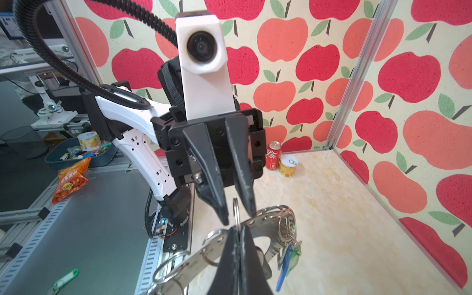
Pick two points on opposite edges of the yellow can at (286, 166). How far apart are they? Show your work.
Actual size ~ 9.3 cm
Edge pixels: (283, 175), (291, 154)
Apparent size = sqrt((291 - 283)**2 + (175 - 154)**2) = 22 px
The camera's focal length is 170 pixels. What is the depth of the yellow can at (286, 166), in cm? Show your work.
Depth = focal length * actual size / apparent size = 170 * 9.3 / 22 = 71.9 cm
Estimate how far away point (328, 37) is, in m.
0.62
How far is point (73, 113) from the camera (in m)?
1.04
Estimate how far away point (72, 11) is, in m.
0.48
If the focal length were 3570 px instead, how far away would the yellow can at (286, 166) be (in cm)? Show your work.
Depth = focal length * actual size / apparent size = 3570 * 9.3 / 22 = 1509.1 cm
